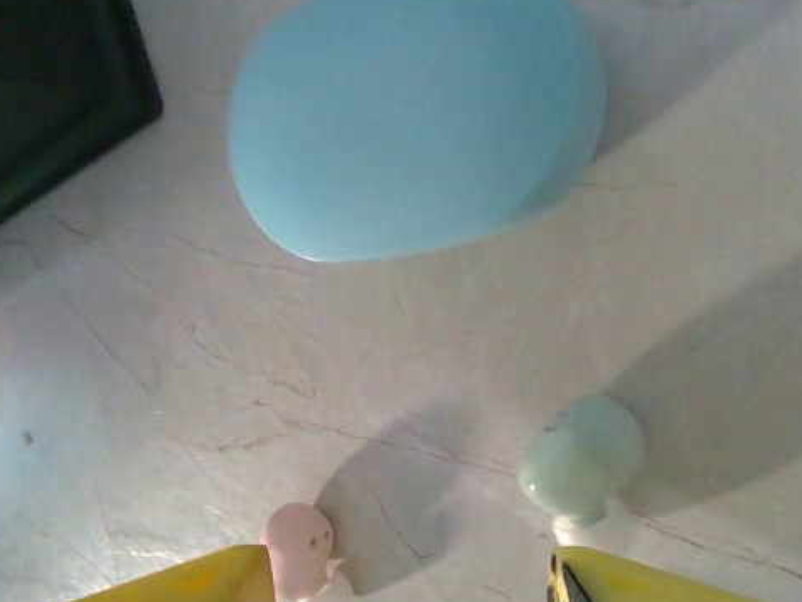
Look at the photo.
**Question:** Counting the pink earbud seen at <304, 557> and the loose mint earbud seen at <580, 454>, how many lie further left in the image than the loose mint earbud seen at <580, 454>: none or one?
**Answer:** one

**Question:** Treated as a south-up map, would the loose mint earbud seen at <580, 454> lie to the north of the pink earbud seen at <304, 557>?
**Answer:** no

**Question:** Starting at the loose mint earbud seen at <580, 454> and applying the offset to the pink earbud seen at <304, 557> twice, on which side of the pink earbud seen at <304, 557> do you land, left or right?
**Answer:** left

